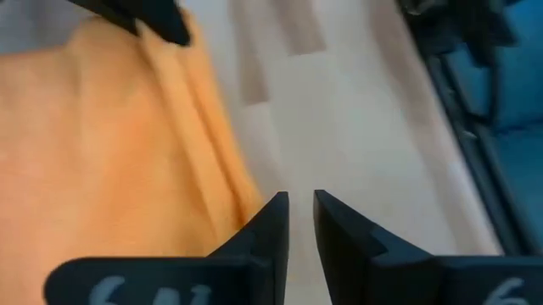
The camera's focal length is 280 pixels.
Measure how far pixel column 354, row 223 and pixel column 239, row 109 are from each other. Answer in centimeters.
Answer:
10.9
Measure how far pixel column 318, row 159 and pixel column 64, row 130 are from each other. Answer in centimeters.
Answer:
14.6
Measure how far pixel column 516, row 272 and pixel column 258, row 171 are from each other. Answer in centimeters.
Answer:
12.7
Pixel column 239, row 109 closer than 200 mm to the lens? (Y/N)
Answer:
Y
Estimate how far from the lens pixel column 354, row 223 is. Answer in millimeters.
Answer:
75
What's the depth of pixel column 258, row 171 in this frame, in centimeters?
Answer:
15.5
